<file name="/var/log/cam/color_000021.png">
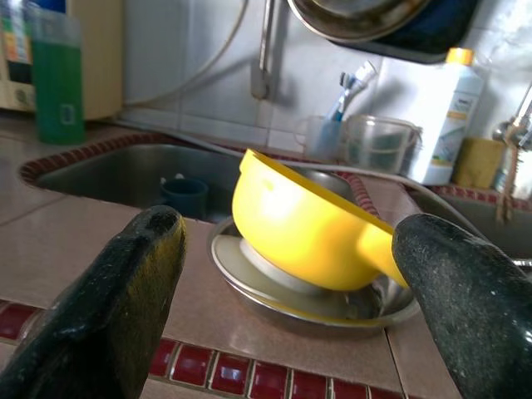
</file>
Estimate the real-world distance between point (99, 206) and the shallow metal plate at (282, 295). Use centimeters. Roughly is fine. 22 centimeters
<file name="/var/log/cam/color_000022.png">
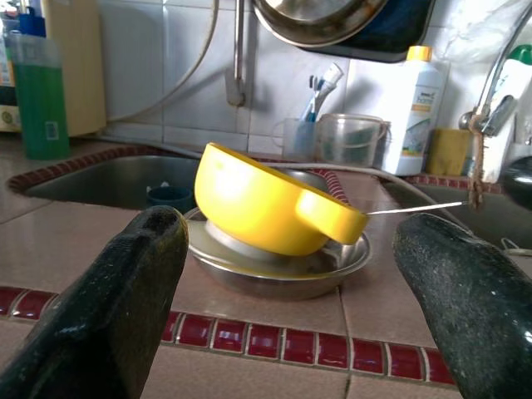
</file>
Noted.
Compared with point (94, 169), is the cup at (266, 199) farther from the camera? no
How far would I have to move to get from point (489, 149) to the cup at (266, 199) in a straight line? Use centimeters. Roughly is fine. 62 centimeters
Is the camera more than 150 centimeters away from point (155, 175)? no
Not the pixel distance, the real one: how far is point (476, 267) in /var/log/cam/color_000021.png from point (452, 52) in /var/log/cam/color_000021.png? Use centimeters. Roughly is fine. 61 centimeters
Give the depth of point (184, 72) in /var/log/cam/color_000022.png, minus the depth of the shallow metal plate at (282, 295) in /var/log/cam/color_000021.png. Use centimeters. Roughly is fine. 52 centimeters
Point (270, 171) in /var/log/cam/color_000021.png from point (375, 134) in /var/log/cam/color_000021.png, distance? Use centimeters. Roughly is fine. 44 centimeters
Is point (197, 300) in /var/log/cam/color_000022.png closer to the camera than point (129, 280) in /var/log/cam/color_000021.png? no
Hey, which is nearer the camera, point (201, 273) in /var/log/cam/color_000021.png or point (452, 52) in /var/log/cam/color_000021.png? point (201, 273) in /var/log/cam/color_000021.png
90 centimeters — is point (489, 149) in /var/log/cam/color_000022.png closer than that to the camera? yes
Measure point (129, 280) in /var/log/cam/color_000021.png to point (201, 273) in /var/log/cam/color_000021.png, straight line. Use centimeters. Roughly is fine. 18 centimeters
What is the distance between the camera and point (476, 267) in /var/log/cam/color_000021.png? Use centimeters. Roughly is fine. 7 centimeters
